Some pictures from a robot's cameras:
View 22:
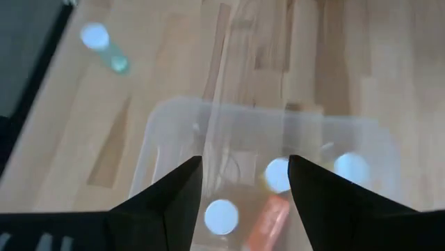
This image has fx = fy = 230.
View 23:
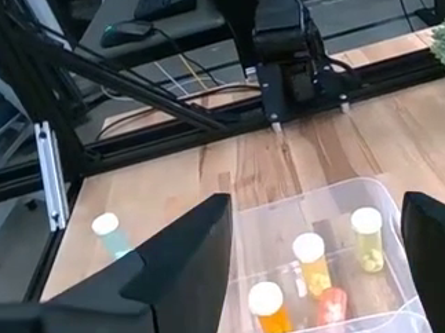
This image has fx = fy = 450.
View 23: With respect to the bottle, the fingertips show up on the left side of the frame.
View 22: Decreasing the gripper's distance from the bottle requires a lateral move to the left.
